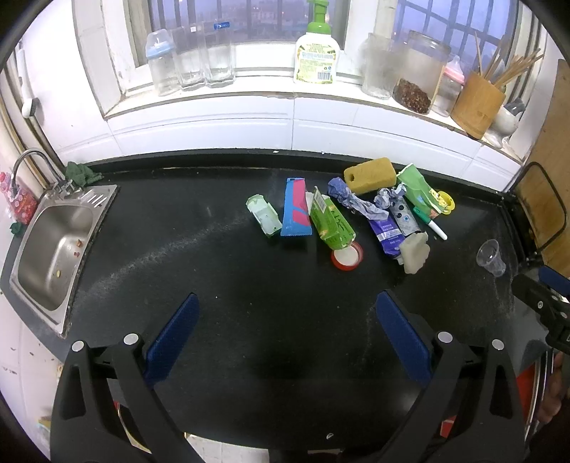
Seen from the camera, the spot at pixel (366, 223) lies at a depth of 39.1 cm.
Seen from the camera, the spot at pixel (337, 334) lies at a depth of 28.9 cm.
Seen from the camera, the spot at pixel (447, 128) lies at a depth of 33.0 cm.
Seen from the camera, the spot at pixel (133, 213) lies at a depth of 39.1 cm.
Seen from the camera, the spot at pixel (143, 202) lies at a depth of 40.7 cm.
